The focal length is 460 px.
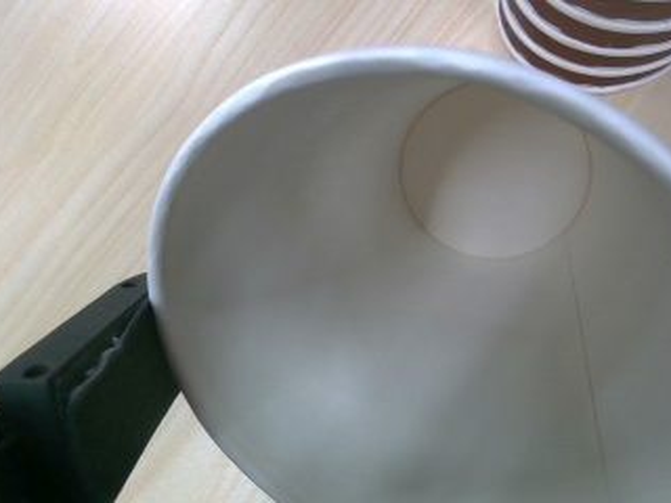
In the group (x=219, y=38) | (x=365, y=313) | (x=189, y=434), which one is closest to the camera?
(x=365, y=313)

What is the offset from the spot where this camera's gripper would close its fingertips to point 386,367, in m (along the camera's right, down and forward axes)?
(-0.004, 0.022, 0.003)

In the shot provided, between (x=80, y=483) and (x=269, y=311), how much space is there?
45 millimetres

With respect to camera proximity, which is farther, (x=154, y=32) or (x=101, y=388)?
(x=154, y=32)

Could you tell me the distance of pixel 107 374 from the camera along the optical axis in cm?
6.8

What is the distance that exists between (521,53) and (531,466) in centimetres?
16.8

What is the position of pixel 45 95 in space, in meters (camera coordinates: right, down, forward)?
(-0.146, -0.079, 0.238)

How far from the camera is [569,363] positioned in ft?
0.317

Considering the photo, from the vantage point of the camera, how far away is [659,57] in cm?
16.6

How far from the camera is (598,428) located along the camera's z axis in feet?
0.271

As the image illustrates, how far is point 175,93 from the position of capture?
22.6 centimetres

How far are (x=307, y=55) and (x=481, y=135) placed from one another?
0.124 metres

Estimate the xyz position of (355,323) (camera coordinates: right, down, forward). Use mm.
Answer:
(5, 19, 120)

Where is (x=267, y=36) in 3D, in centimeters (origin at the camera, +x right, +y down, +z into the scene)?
(-3.3, -10.4, 22.2)

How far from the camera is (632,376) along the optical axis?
0.258ft

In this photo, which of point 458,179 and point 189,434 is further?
point 189,434

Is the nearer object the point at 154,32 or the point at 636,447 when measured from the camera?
the point at 636,447

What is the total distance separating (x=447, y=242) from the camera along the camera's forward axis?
16.0 centimetres

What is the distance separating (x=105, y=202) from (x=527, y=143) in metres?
0.191

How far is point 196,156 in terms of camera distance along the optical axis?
6.3 centimetres

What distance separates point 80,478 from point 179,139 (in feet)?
0.601

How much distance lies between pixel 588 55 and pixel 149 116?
0.195 meters

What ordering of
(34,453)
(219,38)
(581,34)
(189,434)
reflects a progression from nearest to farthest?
(34,453)
(581,34)
(189,434)
(219,38)

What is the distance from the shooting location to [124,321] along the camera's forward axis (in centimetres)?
7.4

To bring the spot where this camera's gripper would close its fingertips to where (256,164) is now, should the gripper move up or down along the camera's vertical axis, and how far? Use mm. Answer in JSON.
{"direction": "up", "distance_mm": 22}

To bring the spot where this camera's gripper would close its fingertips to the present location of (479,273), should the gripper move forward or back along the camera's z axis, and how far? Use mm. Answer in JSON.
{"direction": "forward", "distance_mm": 38}

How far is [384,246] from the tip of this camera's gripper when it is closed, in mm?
30
